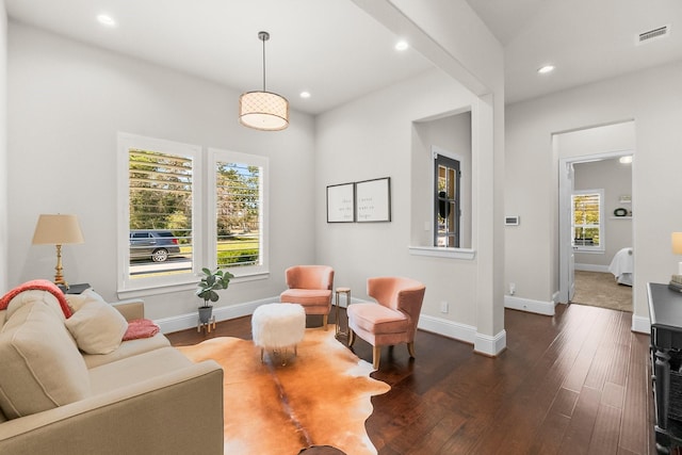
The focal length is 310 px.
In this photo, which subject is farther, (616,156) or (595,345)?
(616,156)

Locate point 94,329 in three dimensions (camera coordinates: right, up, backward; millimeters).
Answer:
(-1677, -695, -2102)

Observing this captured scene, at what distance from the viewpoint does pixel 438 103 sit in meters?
3.71

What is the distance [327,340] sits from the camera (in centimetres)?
351

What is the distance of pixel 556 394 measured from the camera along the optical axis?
2391 mm

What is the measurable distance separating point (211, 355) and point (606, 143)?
628 cm

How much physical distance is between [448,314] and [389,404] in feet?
5.65

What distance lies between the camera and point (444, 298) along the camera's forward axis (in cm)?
371

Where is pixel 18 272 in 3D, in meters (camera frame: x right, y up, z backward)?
(-3.03, -0.42, -2.90)

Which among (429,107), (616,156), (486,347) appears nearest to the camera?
(486,347)

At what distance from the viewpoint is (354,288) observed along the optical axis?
15.6 feet

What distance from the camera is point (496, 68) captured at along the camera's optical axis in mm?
3131

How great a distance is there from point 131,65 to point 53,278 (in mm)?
2434

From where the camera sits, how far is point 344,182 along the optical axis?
4.85 meters

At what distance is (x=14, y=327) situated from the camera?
4.31 ft

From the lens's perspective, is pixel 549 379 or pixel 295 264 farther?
pixel 295 264

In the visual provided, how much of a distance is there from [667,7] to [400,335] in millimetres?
3685

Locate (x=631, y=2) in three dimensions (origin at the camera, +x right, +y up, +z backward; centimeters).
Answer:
(245, 190, -261)

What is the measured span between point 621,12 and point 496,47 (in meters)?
0.99

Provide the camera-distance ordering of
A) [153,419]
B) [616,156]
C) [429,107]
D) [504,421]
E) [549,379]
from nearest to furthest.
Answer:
1. [153,419]
2. [504,421]
3. [549,379]
4. [429,107]
5. [616,156]

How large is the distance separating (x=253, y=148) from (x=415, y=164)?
2.35 m

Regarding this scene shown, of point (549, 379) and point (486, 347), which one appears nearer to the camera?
point (549, 379)

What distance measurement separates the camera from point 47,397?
1.17 m
